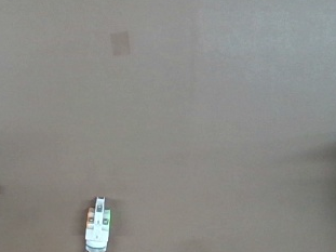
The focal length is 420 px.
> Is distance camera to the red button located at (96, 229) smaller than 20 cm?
no
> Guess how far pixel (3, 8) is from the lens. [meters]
about 0.518 m
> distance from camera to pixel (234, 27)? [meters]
about 0.564 m
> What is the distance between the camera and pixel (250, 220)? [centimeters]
about 59.9 cm
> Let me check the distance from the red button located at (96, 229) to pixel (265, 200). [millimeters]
about 233 mm
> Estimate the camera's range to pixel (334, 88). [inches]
about 23.3 in
